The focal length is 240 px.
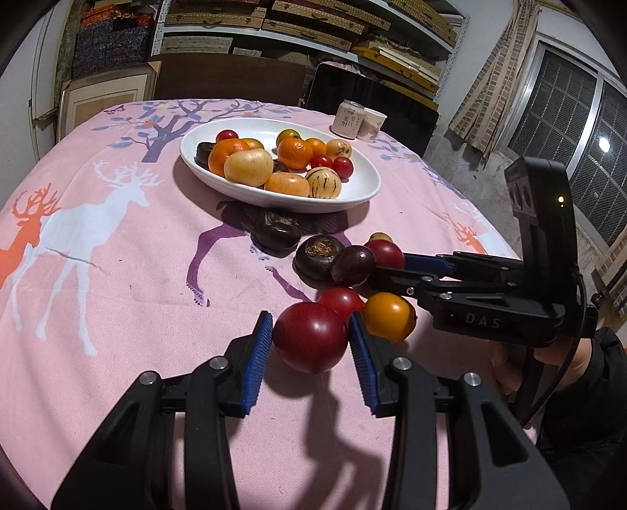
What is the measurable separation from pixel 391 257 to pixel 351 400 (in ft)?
0.360

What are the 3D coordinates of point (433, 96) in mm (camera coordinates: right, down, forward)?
(950, -1243, 1363)

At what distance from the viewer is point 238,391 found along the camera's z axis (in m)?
0.066

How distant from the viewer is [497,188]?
1155 millimetres

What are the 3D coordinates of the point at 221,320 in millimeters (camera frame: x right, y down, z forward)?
(-56, 39, 143)

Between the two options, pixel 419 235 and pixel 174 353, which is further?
pixel 419 235

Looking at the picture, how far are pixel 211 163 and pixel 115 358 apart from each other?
190 millimetres

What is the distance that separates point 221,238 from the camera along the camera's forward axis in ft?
0.613

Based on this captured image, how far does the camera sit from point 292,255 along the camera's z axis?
201 mm

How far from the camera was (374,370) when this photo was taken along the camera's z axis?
75mm

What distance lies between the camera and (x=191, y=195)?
8.46 inches

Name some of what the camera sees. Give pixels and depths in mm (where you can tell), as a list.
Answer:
- red cherry tomato (340,301): 151 mm
- white oval bowl (355,196)
- orange tomato (388,316): 147 mm
- dark purple plum (353,265): 161 mm
- red plum (310,347): 104 mm

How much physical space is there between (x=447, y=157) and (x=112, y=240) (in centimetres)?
193.0

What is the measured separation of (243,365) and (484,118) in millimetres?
1725

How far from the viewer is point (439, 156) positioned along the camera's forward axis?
60.66 inches

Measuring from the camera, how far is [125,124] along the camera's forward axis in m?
0.306

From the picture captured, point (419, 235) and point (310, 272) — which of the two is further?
point (419, 235)

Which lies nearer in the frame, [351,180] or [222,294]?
[222,294]
